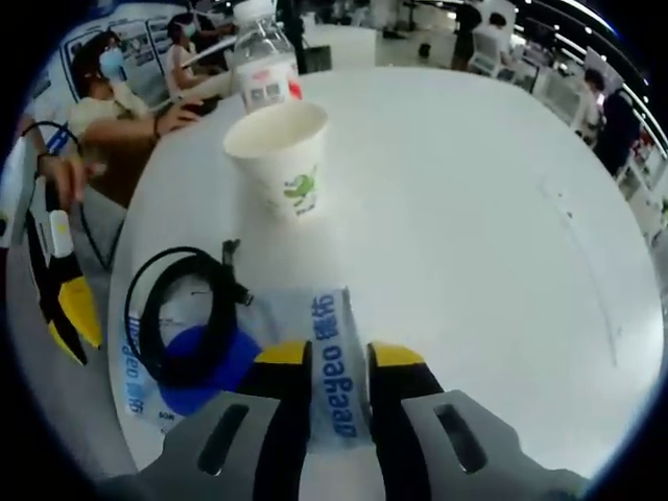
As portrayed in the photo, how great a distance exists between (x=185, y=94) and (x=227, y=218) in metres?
1.507

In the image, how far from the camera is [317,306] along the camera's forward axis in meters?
0.137

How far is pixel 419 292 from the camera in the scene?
5.79 inches

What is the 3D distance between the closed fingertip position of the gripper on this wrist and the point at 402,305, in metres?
0.039

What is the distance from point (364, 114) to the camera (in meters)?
0.271

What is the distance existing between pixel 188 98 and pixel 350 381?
0.572m

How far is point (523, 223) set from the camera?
17.0cm

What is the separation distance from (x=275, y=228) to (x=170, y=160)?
0.270 meters

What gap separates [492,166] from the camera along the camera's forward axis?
211mm

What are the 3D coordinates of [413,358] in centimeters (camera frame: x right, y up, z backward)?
(3.2, -4.8, -8.2)

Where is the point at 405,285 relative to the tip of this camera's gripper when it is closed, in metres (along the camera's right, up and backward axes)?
(0.036, 0.028, -0.023)

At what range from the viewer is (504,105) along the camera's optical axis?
12.87 inches

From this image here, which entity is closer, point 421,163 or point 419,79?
point 421,163

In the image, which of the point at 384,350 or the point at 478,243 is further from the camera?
the point at 478,243

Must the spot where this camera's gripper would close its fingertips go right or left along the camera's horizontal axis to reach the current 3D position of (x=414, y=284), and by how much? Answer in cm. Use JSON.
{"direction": "right", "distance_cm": 4.3}

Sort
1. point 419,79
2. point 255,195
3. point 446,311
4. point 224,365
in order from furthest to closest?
point 419,79, point 255,195, point 446,311, point 224,365

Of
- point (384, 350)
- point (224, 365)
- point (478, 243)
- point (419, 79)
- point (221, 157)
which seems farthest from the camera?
point (419, 79)

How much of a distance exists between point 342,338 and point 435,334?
2.57 inches

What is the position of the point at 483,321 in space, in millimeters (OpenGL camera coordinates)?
(107, -56, -131)

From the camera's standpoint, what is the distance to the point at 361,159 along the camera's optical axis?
0.219 m

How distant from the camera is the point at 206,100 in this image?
328 mm

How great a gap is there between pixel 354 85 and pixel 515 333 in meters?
0.445

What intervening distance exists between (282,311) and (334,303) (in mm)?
36

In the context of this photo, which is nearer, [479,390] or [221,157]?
[479,390]

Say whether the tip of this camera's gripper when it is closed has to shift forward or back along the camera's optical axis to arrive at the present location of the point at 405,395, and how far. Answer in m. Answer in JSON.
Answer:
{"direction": "back", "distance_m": 0.071}

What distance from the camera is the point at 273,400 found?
5.7cm

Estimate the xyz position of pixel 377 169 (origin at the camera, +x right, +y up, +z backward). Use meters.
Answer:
(0.039, 0.077, -0.210)
